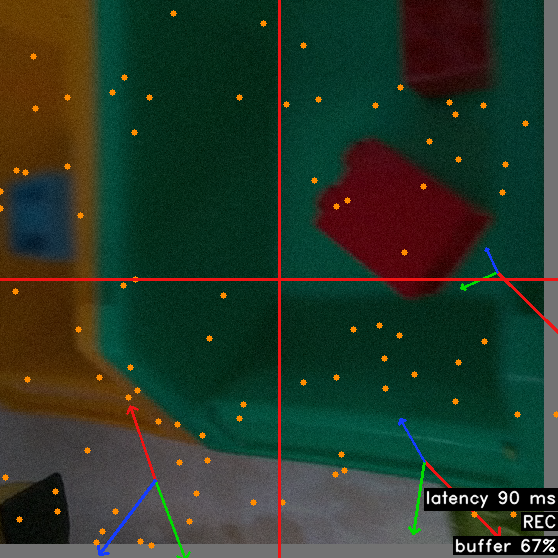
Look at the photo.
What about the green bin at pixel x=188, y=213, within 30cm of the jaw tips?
yes
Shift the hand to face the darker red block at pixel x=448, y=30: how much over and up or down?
right 3.5cm; up 6.1cm
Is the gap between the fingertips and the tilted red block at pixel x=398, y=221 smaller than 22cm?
yes
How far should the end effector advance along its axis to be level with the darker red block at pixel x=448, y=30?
12.6cm
